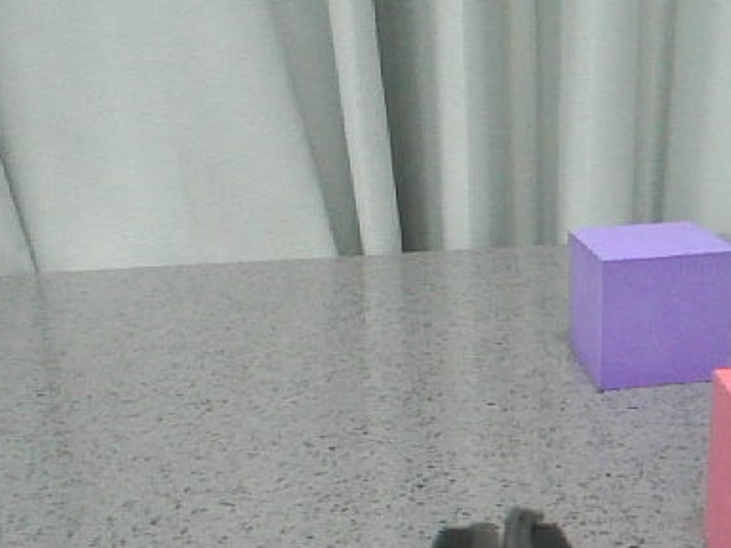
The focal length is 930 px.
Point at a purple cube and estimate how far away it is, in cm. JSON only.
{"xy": [653, 288], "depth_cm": 39.7}
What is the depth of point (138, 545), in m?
0.304
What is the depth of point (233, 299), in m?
0.555
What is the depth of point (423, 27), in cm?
62.8
